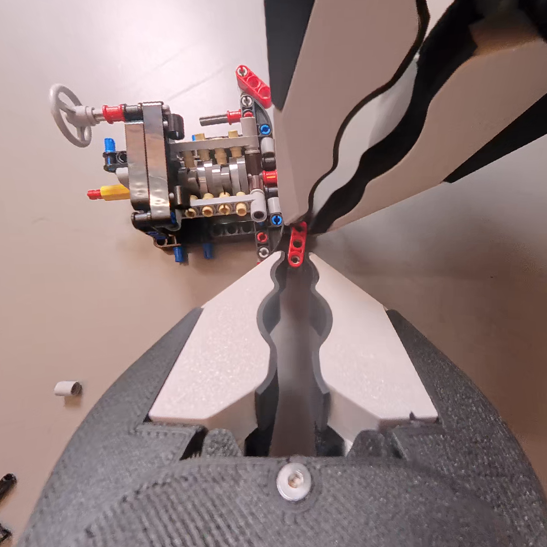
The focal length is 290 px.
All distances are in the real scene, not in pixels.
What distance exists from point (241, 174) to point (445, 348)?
5.81 inches

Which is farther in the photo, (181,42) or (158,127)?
(181,42)

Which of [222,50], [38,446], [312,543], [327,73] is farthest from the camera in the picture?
[222,50]

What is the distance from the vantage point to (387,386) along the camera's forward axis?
0.224ft

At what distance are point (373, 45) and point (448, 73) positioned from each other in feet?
0.070

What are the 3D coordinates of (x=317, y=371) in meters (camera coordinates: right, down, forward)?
(0.012, 0.026, 0.074)

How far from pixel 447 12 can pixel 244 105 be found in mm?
100

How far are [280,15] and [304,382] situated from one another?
15.1 cm

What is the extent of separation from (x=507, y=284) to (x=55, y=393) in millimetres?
257

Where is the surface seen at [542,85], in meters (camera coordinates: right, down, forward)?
(0.069, -0.048, 0.070)

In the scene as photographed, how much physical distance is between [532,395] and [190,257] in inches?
8.35

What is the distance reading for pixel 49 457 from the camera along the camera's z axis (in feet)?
0.509

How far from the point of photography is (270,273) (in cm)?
11.5

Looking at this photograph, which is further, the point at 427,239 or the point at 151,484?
the point at 427,239

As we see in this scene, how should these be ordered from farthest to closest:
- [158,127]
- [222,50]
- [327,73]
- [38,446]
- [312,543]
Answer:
[222,50]
[38,446]
[158,127]
[327,73]
[312,543]

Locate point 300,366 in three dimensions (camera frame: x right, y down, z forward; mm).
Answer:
(16, 52, 161)

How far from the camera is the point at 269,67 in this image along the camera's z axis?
0.078 meters

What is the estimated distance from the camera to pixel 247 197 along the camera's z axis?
0.140 meters

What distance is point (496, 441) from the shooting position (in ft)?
0.181

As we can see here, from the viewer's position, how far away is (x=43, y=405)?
0.160 meters

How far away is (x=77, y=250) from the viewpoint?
0.573ft

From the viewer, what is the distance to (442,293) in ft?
0.543
